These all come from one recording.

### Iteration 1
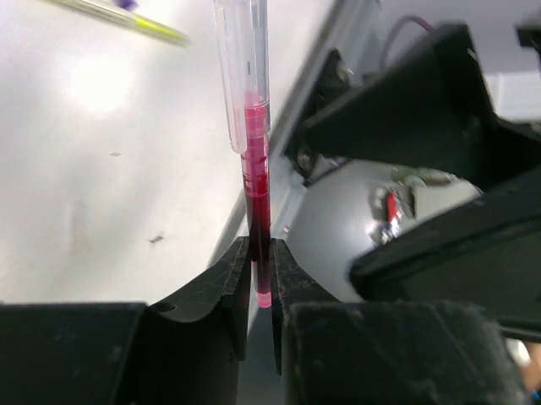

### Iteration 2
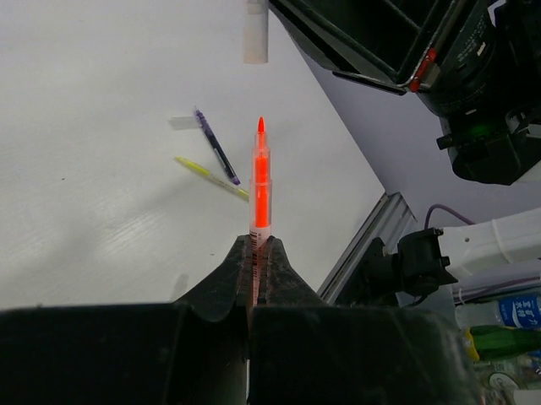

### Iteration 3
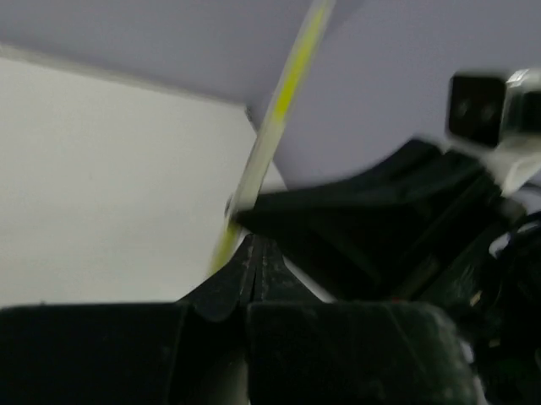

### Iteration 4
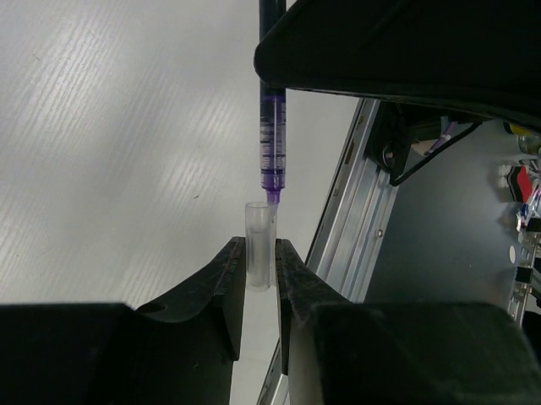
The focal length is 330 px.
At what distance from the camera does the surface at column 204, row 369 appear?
6.2 cm
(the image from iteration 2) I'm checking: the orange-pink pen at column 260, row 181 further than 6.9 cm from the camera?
yep
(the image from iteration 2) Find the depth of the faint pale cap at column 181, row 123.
42.5 cm
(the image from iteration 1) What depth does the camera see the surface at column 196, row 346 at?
5.1 cm
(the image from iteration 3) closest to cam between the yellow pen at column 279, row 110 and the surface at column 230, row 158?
the yellow pen at column 279, row 110
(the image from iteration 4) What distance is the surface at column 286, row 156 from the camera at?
34.5 cm
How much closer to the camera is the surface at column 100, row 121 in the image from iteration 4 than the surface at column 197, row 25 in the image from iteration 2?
27.0 cm
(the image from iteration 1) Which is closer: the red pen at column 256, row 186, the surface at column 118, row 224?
the red pen at column 256, row 186
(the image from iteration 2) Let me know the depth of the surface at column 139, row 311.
3.4 cm
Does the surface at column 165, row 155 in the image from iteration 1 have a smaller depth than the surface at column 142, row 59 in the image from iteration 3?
yep
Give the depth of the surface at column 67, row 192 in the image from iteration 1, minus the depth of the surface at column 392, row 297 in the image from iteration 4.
-22.5 cm
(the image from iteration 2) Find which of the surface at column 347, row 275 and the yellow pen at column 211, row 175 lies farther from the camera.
the surface at column 347, row 275
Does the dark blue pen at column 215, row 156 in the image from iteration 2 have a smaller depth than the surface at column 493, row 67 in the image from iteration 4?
nope
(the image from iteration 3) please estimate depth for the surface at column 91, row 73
52.5 cm
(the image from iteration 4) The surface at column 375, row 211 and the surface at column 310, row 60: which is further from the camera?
the surface at column 375, row 211
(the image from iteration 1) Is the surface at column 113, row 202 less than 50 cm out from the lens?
yep
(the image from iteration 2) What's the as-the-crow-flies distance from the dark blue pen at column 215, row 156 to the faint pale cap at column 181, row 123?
6.1 cm
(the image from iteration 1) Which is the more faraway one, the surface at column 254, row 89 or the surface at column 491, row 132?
the surface at column 491, row 132
